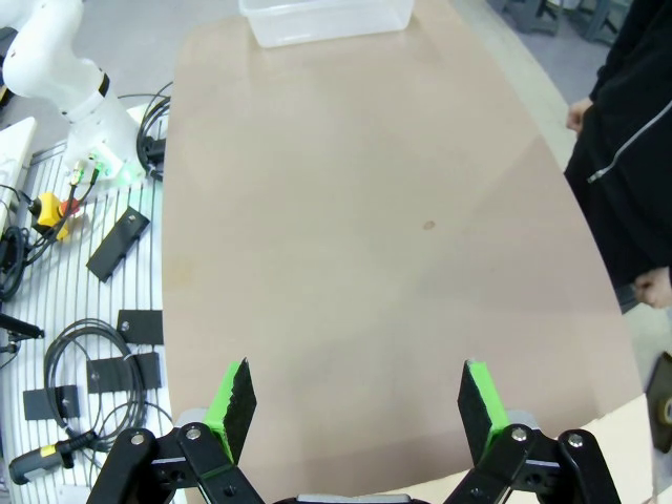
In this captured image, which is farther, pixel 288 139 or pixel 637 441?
pixel 288 139

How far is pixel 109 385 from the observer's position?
0.55m

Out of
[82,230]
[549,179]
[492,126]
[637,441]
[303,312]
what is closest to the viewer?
[637,441]

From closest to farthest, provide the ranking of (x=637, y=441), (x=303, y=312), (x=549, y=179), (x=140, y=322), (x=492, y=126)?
(x=637, y=441), (x=303, y=312), (x=549, y=179), (x=492, y=126), (x=140, y=322)

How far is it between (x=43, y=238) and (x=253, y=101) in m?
0.53

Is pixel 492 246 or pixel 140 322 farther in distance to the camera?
pixel 140 322

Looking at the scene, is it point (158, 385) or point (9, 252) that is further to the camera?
point (9, 252)

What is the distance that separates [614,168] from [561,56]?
79.67 inches

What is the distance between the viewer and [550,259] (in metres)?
0.45

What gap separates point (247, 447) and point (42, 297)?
0.58 meters

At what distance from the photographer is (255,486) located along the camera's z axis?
0.37 meters

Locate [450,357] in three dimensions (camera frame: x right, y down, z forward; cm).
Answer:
(13.0, 10.9, 41.3)

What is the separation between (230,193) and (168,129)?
194 millimetres

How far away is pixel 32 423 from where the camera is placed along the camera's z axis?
0.52 meters

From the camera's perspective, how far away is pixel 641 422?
257mm

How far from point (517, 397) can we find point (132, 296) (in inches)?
24.69

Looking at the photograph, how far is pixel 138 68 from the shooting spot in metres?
2.00

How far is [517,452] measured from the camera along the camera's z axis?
84mm

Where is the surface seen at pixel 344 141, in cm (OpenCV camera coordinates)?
(1.2, -17.6, 53.5)

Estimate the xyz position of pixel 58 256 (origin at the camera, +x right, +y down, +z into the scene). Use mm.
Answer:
(-589, -12, 653)

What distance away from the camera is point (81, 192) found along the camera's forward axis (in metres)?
0.66

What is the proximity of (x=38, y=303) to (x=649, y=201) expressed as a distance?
1.11 metres

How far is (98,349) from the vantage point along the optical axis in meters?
0.57
